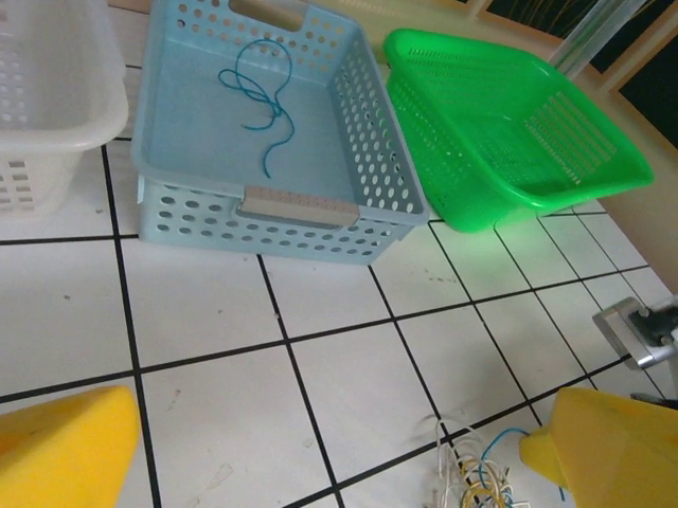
Question: After flipping this image so left swaps with right, is the white basket @ [61, 66] on the left or right?
Answer: right

Question: Drag the white basket @ [61, 66] horizontally toward the nearest side edge of the frame. Which of its sides is at the front, left or right?
Answer: left

